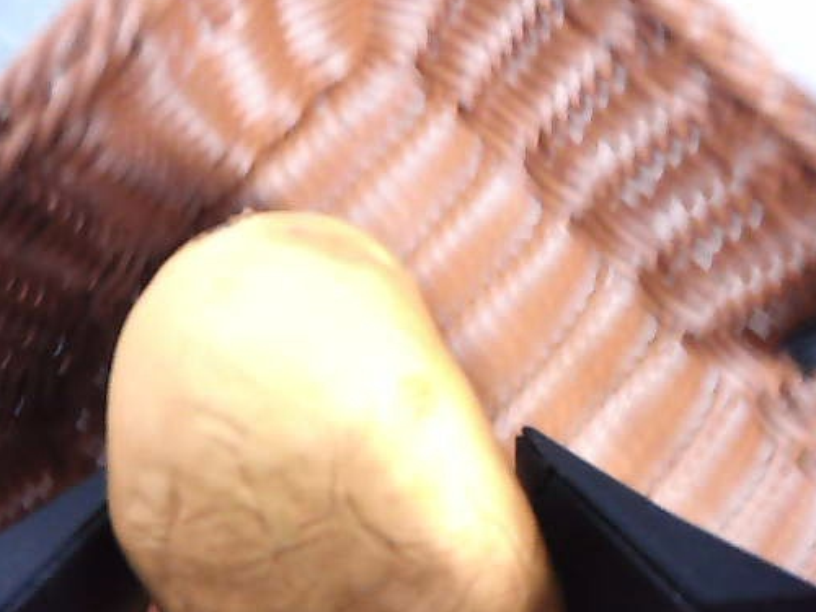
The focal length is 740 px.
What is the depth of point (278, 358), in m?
0.08
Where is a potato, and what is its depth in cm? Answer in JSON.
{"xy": [325, 527], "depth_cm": 8.0}
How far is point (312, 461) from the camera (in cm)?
7.8
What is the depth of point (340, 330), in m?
0.08
